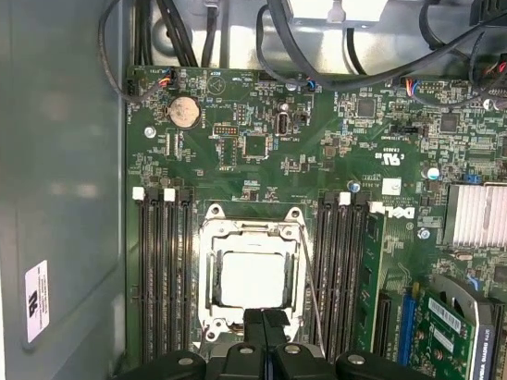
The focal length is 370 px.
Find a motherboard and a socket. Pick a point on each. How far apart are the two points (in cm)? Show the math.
Motherboard: at (226, 170), depth ≈ 25.7 cm
Socket: at (208, 236), depth ≈ 25.9 cm
Offset in the image plane ≈ 4.8 cm
Depth offset = 25.9 - 25.7 = 0.2 cm
Distance = √(offset in the image plane² + depth offset²) = √(4.8² + 0.2²) = 4.8 cm
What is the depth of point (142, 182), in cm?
25.7
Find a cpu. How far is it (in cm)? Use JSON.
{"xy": [257, 277], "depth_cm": 25.8}
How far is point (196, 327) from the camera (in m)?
0.271
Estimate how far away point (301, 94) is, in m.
0.250
